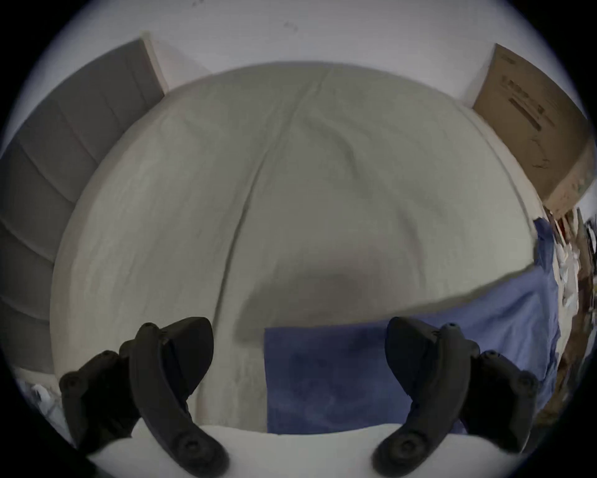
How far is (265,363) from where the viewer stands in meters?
0.090

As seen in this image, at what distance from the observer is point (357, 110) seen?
217 mm

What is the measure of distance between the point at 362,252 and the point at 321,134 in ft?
0.482

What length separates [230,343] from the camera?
9.6cm

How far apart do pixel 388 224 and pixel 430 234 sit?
42 mm

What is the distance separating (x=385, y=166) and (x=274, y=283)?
0.505ft

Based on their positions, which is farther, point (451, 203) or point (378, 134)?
point (378, 134)

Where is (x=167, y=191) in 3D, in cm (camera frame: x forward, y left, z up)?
(15.5, 14.4, 5.3)

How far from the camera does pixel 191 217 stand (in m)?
0.138

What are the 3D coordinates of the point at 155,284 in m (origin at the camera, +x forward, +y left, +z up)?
(0.112, 0.118, -0.037)

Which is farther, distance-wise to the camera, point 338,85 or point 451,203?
point 338,85

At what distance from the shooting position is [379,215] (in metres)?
0.133

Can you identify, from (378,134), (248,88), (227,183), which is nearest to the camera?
(227,183)

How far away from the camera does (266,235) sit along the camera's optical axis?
0.419 ft

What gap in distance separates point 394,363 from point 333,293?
0.188ft

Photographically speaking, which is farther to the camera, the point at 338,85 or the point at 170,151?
the point at 338,85

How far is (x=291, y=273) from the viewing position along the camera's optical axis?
0.115 metres

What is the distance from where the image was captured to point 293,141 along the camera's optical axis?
17.6 centimetres

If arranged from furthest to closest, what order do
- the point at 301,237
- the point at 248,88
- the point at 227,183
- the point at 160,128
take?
the point at 248,88 > the point at 160,128 > the point at 227,183 > the point at 301,237

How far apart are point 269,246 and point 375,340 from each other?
9.6 cm

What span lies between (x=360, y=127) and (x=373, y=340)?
23.4 cm

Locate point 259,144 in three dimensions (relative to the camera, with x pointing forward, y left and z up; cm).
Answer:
(17.7, 4.4, 10.7)

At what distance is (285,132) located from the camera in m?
0.186
